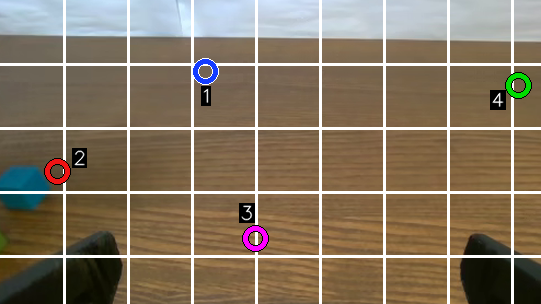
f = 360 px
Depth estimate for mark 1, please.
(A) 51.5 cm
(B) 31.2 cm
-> (A)
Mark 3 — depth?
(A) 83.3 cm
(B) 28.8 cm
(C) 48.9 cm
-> (B)
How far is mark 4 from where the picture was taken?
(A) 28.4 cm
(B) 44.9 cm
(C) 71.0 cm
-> (B)
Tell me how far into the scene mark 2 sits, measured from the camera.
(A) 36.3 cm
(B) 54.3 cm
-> (A)
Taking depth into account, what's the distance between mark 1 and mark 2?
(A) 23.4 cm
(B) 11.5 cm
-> (A)
